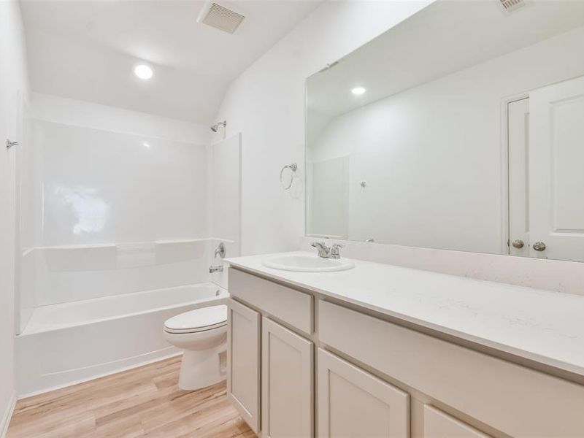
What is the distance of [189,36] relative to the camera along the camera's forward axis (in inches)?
89.4

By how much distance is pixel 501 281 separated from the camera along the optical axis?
105 cm

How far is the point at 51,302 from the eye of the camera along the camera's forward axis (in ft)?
8.44

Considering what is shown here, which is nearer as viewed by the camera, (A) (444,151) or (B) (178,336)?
(A) (444,151)

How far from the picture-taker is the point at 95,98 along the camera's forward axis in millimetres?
2754

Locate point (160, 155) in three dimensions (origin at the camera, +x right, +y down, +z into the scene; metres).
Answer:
(-1.39, -0.67, 3.14)

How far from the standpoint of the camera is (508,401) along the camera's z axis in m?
0.57

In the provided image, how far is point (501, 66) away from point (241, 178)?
2113mm

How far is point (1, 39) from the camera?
4.86 ft

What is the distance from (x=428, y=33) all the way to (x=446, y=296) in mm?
1195

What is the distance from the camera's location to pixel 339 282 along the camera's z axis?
1093 millimetres

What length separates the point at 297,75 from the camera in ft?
6.81

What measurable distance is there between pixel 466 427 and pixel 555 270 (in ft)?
2.15

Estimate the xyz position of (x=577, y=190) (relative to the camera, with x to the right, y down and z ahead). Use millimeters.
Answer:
(928, -91, 901)

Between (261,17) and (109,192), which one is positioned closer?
(261,17)

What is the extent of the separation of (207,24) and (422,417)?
2510 mm

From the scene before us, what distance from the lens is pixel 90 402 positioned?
186 centimetres

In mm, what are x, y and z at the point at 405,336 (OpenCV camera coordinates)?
(303, 314, 757)

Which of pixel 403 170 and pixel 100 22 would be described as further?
pixel 100 22

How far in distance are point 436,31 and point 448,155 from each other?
1.91 feet

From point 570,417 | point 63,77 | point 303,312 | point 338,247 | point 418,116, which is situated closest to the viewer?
point 570,417

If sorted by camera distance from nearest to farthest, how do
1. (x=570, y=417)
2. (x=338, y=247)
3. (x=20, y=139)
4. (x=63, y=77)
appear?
(x=570, y=417) → (x=338, y=247) → (x=20, y=139) → (x=63, y=77)

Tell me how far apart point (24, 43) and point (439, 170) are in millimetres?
2890
